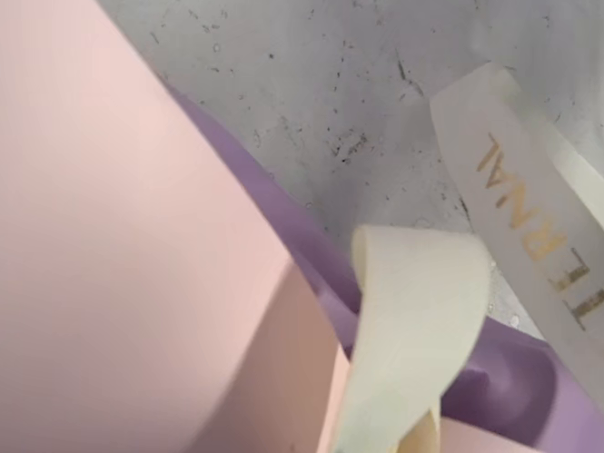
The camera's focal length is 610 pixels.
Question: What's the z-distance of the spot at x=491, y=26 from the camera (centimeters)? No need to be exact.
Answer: 24

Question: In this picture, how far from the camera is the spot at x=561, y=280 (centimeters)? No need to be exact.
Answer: 14

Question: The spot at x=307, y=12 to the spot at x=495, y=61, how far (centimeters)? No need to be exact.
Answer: 8

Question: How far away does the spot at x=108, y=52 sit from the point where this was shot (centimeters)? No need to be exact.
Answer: 9

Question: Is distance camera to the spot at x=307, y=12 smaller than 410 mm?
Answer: Yes

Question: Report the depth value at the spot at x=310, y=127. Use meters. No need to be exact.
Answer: 0.21

